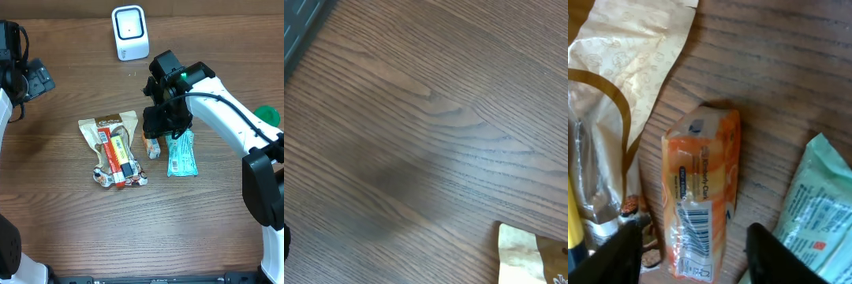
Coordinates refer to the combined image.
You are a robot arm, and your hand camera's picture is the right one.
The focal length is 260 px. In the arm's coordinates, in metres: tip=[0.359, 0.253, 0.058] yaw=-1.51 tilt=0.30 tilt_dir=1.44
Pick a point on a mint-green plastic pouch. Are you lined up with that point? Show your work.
Mint-green plastic pouch: pixel (849, 213)
Spot straight below the gripper: (704, 215)
Error right in the picture ~ 0.059 m
Error up in the picture ~ -0.003 m
Picture right, in the arm's axes = (cos(yaw), sin(yaw)) = (cos(-1.51), sin(-1.51)) = (0.061, -0.998)
Picture up, in the arm's axes = (-sin(yaw), cos(yaw)) = (0.998, 0.061)
Move = error right * picture right + error up * picture up = 0.059 * (0.061, -0.998) + (-0.003) * (0.998, 0.061) = (0.001, -0.059) m
New position = tip + move = (0.359, 0.253) + (0.001, -0.059) = (0.360, 0.194) m
Distance to move = sqrt(0.001**2 + (-0.059)**2) = 0.059 m
Lined up (within 0.02 m)? 0.059 >= 0.02, so no
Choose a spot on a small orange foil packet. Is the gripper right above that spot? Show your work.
Small orange foil packet: pixel (700, 181)
Spot straight below the gripper: (704, 215)
Error right in the picture ~ -0.002 m
Error up in the picture ~ 0.015 m
Picture right, in the arm's axes = (cos(yaw), sin(yaw)) = (cos(-1.51), sin(-1.51)) = (0.061, -0.998)
Picture up, in the arm's axes = (-sin(yaw), cos(yaw)) = (0.998, 0.061)
Move = error right * picture right + error up * picture up = -0.002 * (0.061, -0.998) + 0.015 * (0.998, 0.061) = (0.015, 0.003) m
New position = tip + move = (0.359, 0.253) + (0.015, 0.003) = (0.374, 0.256) m
Distance to move = sqrt(0.015**2 + 0.003**2) = 0.015 m
Lined up (within 0.02 m)? 0.015 < 0.02, so yes
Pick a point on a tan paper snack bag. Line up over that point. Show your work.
Tan paper snack bag: pixel (628, 71)
Spot straight below the gripper: (704, 215)
Error right in the picture ~ -0.049 m
Error up in the picture ~ 0.053 m
Picture right, in the arm's axes = (cos(yaw), sin(yaw)) = (cos(-1.51), sin(-1.51)) = (0.061, -0.998)
Picture up, in the arm's axes = (-sin(yaw), cos(yaw)) = (0.998, 0.061)
Move = error right * picture right + error up * picture up = -0.049 * (0.061, -0.998) + 0.053 * (0.998, 0.061) = (0.050, 0.052) m
New position = tip + move = (0.359, 0.253) + (0.050, 0.052) = (0.409, 0.305) m
Distance to move = sqrt(0.050**2 + 0.052**2) = 0.072 m
Lined up to begin with (within 0.02 m)? 0.072 >= 0.02, so no
